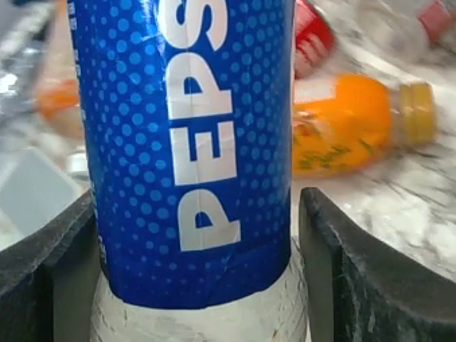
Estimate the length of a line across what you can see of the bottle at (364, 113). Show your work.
Real size ≈ 6.0 cm
Endpoints: (364, 76), (364, 167)
Apparent size = 167 - 76 = 91 px
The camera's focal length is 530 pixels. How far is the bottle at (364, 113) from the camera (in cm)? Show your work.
Distance from the camera = focal length × real size / apparent size = 530 × 6.0 / 91 = 34.9 cm
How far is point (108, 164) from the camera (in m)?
0.103
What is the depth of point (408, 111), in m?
0.330
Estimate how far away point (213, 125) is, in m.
0.098
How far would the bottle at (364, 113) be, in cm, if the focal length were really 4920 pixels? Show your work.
Distance from the camera = focal length × real size / apparent size = 4920 × 6.0 / 91 = 324.4 cm
